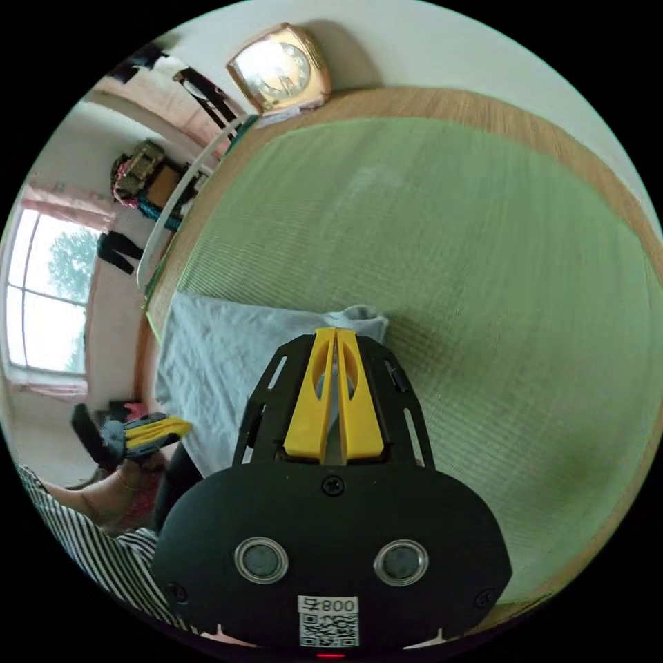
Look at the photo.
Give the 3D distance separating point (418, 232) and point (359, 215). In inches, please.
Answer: Looks like 4.0 inches.
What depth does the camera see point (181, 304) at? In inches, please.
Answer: I'd say 14.8 inches.
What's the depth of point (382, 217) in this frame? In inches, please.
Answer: That's 10.5 inches.
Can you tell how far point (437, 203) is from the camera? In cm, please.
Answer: Estimated at 23.1 centimeters.
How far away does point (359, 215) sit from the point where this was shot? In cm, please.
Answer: It's about 28.2 centimeters away.
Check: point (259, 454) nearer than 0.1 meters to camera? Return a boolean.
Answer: true
